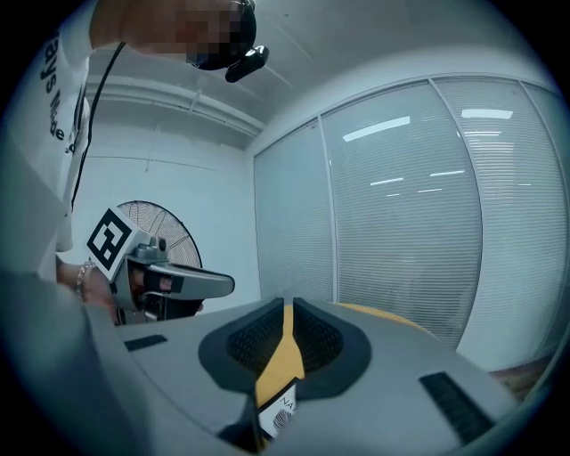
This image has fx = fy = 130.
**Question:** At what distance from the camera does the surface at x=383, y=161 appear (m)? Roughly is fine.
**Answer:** About 0.80 m.

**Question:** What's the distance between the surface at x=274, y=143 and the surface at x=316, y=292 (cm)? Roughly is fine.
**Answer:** Estimated: 180 cm.

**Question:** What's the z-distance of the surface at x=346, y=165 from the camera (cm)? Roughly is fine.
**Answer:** The camera is 99 cm from the surface at x=346, y=165.

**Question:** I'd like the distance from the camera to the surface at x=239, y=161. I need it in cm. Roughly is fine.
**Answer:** That's 189 cm.

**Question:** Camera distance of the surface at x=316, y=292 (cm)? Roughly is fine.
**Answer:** Close to 120 cm.

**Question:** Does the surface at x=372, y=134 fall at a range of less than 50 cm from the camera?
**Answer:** No

